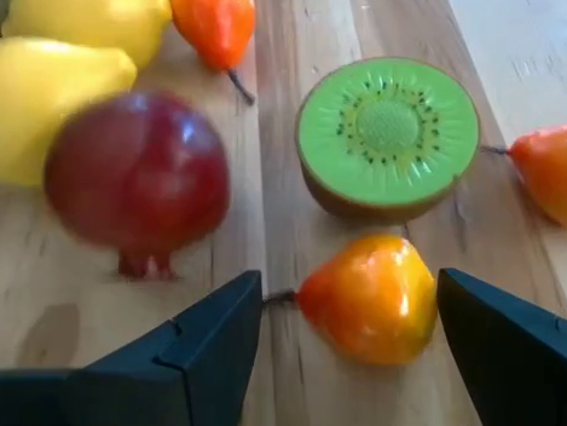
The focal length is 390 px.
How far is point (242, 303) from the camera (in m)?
0.08
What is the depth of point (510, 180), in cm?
13.3
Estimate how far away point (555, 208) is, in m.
0.12
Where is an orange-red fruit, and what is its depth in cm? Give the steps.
Location: (372, 298)
Edges: (329, 260), (397, 365)
Size in the image = sqrt((397 - 329)^2 + (365 - 260)^2) = 125 px
Physical size: about 2.9 cm
Distance from the camera = focal length * physical size / size in the image = 390 * 2.9 / 125 = 9.0 cm
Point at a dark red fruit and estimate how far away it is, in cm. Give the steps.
Location: (137, 173)
Edges: (69, 117), (209, 232)
Size in the image = sqrt((209 - 69)^2 + (232 - 117)^2) = 181 px
Physical size: about 4.5 cm
Distance from the camera = focal length * physical size / size in the image = 390 * 4.5 / 181 = 9.7 cm
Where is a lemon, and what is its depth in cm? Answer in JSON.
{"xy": [10, 109], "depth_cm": 10.3}
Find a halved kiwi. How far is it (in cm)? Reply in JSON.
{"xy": [387, 128], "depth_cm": 10.5}
